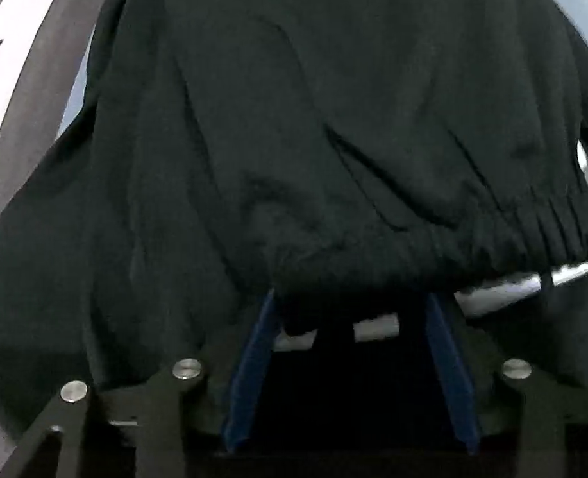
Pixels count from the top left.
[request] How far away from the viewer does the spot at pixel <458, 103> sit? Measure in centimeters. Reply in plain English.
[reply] The spot at pixel <458, 103> lies at roughly 11.8 centimeters from the camera.
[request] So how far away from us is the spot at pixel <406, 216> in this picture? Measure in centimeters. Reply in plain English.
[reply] Looking through the camera, the spot at pixel <406, 216> is about 11.4 centimeters away.
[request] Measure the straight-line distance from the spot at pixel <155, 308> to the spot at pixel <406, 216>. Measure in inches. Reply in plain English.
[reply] From the spot at pixel <155, 308> to the spot at pixel <406, 216> it is 3.2 inches.
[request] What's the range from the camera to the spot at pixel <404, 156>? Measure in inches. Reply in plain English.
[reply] The spot at pixel <404, 156> has a depth from the camera of 4.4 inches.
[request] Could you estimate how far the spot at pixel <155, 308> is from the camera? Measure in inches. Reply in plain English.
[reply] The estimated depth of the spot at pixel <155, 308> from the camera is 4.6 inches.
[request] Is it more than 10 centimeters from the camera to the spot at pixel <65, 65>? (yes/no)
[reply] yes
